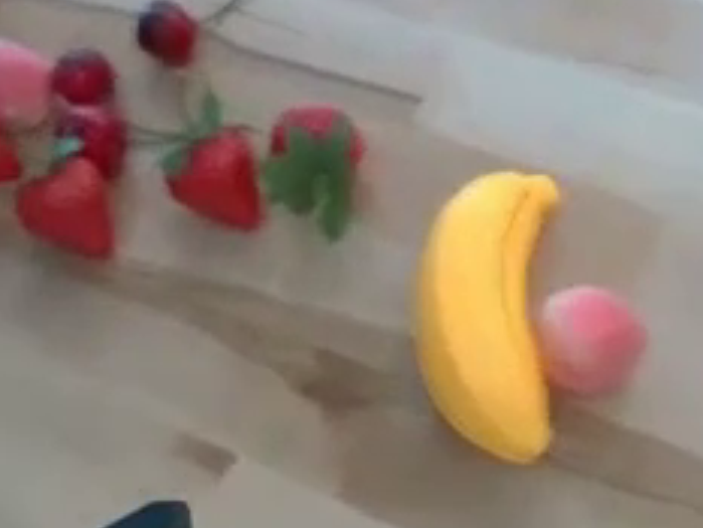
**If a box is put right beside the banana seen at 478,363 on its right-hand side in the picture, is it horizontally closer to the pink fruit seen at 592,336 than the banana is?**
Yes.

**If the banana is to end up where the pink fruit seen at 592,336 is now, must it go right or left in the camera view?**
Right.

